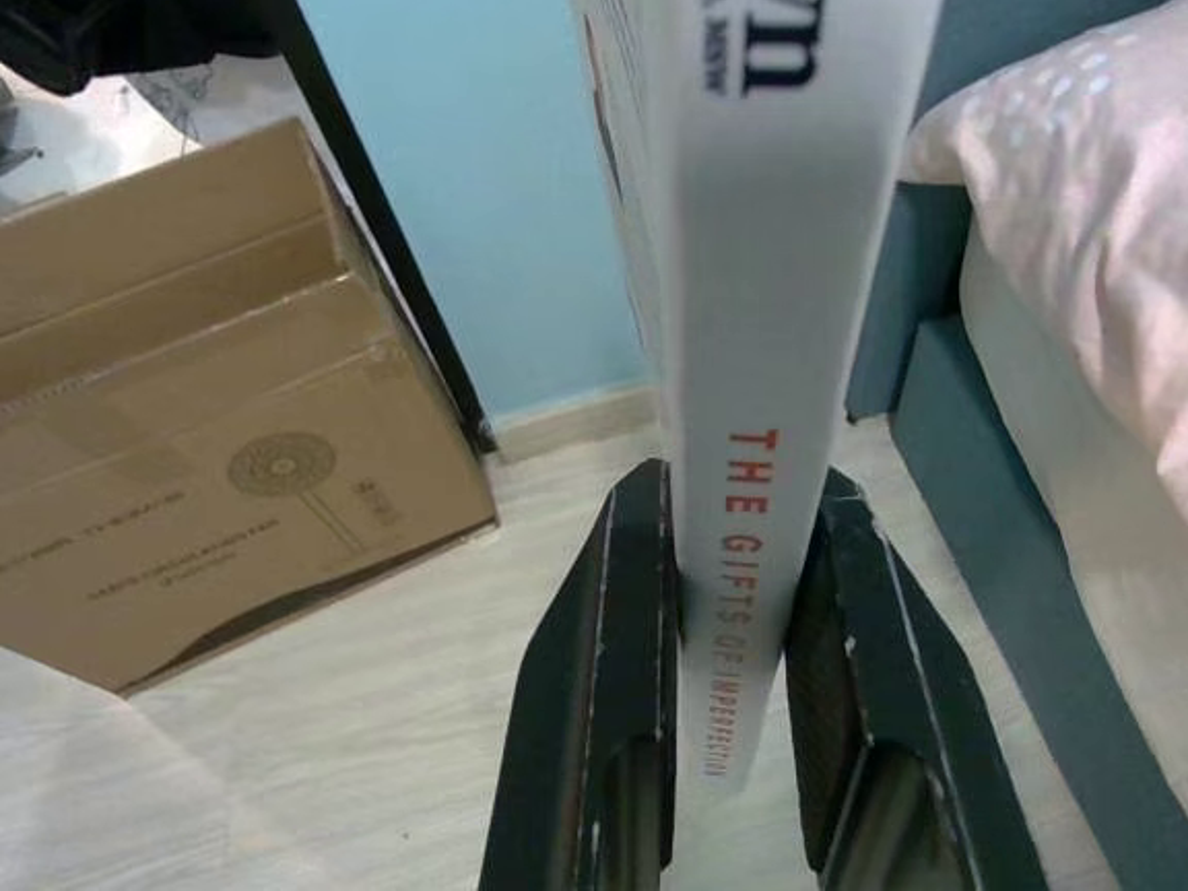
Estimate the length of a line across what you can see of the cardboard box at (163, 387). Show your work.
Physical size: about 43.6 cm
Opposite edges: (75, 196), (271, 623)
Size in the image = sqrt((271 - 75)^2 + (623 - 196)^2) = 470 px
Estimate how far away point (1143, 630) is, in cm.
52.1
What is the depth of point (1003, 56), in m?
0.604
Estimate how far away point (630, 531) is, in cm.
8.1
